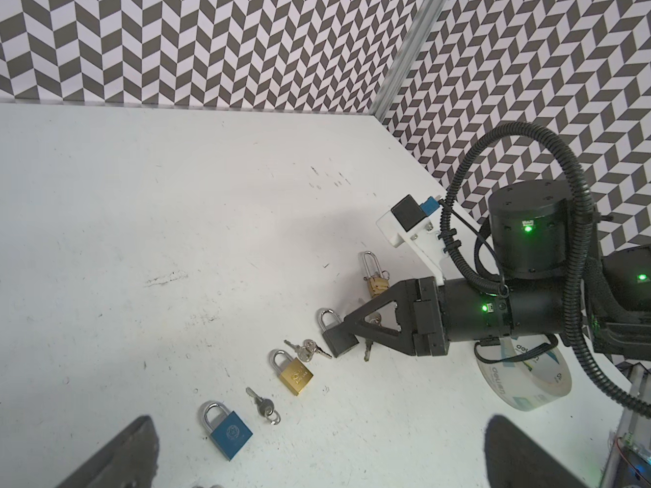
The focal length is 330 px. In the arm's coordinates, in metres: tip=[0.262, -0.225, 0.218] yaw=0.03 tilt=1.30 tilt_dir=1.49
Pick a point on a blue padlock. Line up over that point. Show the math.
Blue padlock: at (230, 434)
Going straight down, the gripper lands: below the picture
Gap right in the picture ≈ 0.004 m
Gap up in the picture ≈ 0.061 m
Picture right, in the arm's axes = (cos(yaw), sin(yaw)) = (cos(0.03), sin(0.03)) = (1.000, 0.030)
Picture up, in the arm's axes = (-sin(yaw), cos(yaw)) = (-0.030, 1.000)
Move = gap right × picture right + gap up × picture up = 0.004 × (1.000, 0.030) + 0.061 × (-0.030, 1.000) = (0.002, 0.061) m
Goal = tip + move = (0.262, -0.225) + (0.002, 0.061) = (0.264, -0.164) m
Length of the move = √(0.002² + 0.061²) = 0.061 m
Lined up already (within 0.02 m)? 0.061 ≥ 0.02, so no
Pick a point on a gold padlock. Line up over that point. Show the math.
Gold padlock: at (296, 375)
Going straight down, the gripper lands: below the picture
Gap right in the picture ≈ 0.058 m
Gap up in the picture ≈ 0.116 m
Picture right, in the arm's axes = (cos(yaw), sin(yaw)) = (cos(0.03), sin(0.03)) = (1.000, 0.030)
Picture up, in the arm's axes = (-sin(yaw), cos(yaw)) = (-0.030, 1.000)
Move = gap right × picture right + gap up × picture up = 0.058 × (1.000, 0.030) + 0.116 × (-0.030, 1.000) = (0.055, 0.118) m
Goal = tip + move = (0.262, -0.225) + (0.055, 0.118) = (0.317, -0.107) m
Length of the move = √(0.055² + 0.118²) = 0.130 m
Lined up already (within 0.02 m)? 0.130 ≥ 0.02, so no
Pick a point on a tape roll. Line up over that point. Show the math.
Tape roll: at (528, 383)
Going straight down, the gripper lands: below the picture
Gap right in the picture ≈ 0.327 m
Gap up in the picture ≈ 0.140 m
Picture right, in the arm's axes = (cos(yaw), sin(yaw)) = (cos(0.03), sin(0.03)) = (1.000, 0.030)
Picture up, in the arm's axes = (-sin(yaw), cos(yaw)) = (-0.030, 1.000)
Move = gap right × picture right + gap up × picture up = 0.327 × (1.000, 0.030) + 0.140 × (-0.030, 1.000) = (0.323, 0.150) m
Goal = tip + move = (0.262, -0.225) + (0.323, 0.150) = (0.585, -0.075) m
Length of the move = √(0.323² + 0.150²) = 0.356 m
Lined up already (within 0.02 m)? 0.356 ≥ 0.02, so no
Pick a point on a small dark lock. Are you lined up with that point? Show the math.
Small dark lock: at (342, 341)
Going straight down, the gripper lands: below the picture
Gap right in the picture ≈ 0.108 m
Gap up in the picture ≈ 0.161 m
Picture right, in the arm's axes = (cos(yaw), sin(yaw)) = (cos(0.03), sin(0.03)) = (1.000, 0.030)
Picture up, in the arm's axes = (-sin(yaw), cos(yaw)) = (-0.030, 1.000)
Move = gap right × picture right + gap up × picture up = 0.108 × (1.000, 0.030) + 0.161 × (-0.030, 1.000) = (0.103, 0.164) m
Goal = tip + move = (0.262, -0.225) + (0.103, 0.164) = (0.365, -0.061) m
Length of the move = √(0.103² + 0.164²) = 0.194 m
Lined up (within 0.02 m)? 0.194 ≥ 0.02, so no
